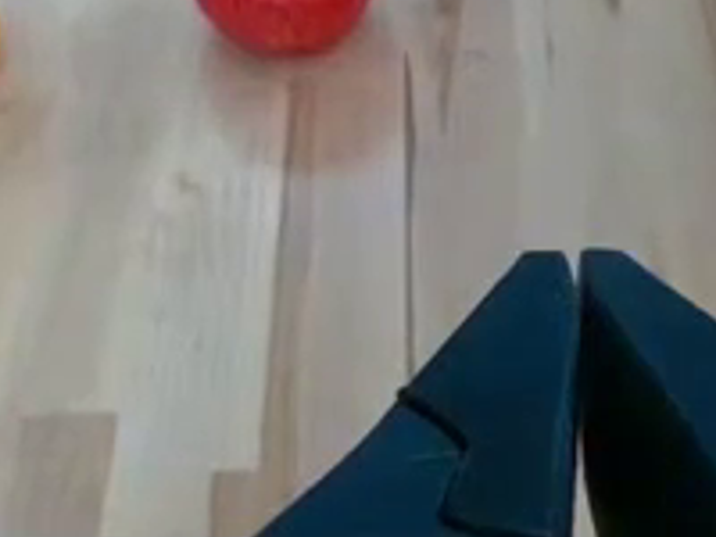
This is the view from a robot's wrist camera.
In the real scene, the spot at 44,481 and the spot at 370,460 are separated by 12 in, point to point.
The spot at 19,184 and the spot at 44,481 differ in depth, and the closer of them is the spot at 44,481.
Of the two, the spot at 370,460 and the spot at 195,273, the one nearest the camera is the spot at 370,460.
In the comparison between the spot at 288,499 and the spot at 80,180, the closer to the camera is the spot at 288,499.
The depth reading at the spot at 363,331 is 15 in.
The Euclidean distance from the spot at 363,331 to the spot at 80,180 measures 5 in.
